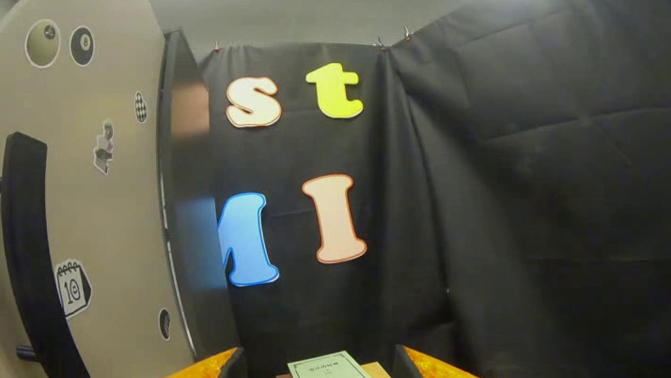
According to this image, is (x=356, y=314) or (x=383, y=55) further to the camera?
(x=383, y=55)

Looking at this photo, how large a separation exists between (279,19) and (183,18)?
433 millimetres

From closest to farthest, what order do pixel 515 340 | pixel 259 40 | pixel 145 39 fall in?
pixel 145 39
pixel 515 340
pixel 259 40

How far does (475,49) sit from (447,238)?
0.666 m

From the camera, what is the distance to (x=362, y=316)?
0.862 m

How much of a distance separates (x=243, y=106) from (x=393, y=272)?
798 mm

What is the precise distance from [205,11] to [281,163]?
0.933 metres

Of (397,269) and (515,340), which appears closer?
(515,340)

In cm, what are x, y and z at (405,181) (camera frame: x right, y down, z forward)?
(23.0, -3.0, 96.3)

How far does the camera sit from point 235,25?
1052mm

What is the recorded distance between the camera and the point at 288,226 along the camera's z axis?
2.902ft

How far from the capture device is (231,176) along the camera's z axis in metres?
0.891

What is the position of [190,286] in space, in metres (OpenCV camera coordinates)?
(-0.205, 0.151, 0.363)

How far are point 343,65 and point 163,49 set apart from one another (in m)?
0.811

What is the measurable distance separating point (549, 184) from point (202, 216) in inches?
30.42

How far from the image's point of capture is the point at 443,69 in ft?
2.879

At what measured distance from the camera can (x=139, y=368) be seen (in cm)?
18.3

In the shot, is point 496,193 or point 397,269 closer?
point 496,193

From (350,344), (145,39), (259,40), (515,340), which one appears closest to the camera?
(145,39)

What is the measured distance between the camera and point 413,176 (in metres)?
0.959

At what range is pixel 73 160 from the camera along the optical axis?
168mm

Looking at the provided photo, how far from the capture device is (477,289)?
725 mm

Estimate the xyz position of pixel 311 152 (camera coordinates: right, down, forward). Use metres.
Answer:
(-0.077, -0.135, 0.965)
